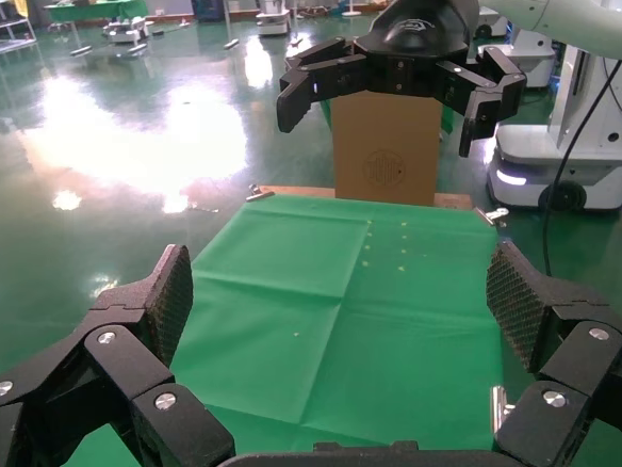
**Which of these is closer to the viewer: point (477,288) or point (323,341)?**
Point (323,341).

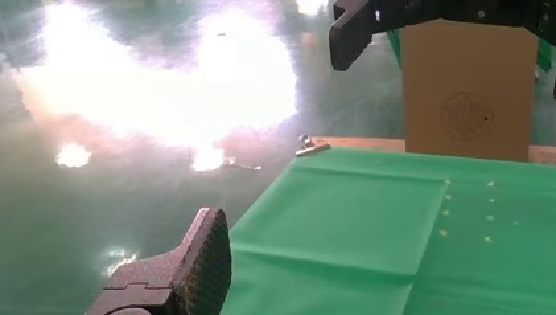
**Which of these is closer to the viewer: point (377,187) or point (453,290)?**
Point (453,290).

